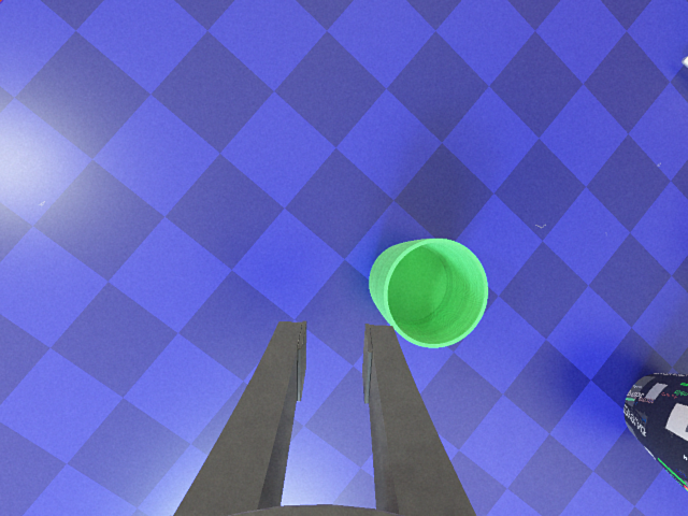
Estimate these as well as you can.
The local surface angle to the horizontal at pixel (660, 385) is 73°.
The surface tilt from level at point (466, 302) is 86°.
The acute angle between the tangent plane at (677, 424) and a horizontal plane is 78°.
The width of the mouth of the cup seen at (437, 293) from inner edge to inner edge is 1.8 inches.
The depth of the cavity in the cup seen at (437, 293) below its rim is 1.4 inches.
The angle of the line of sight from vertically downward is 11°.
